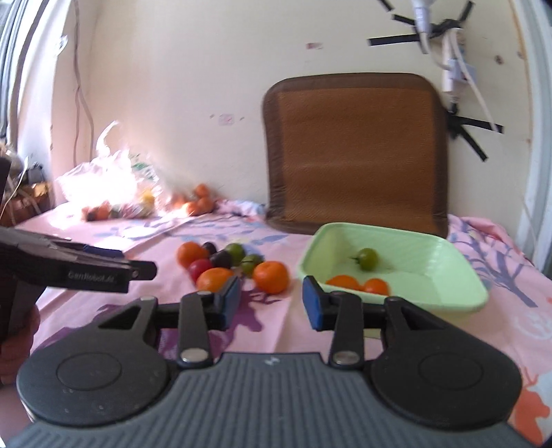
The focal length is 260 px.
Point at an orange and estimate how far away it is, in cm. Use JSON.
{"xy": [271, 277], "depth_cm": 24.7}
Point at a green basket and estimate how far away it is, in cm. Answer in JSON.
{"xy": [424, 270], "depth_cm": 27.4}
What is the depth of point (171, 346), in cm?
17.3
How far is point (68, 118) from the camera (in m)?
0.59
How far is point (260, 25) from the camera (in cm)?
45.3
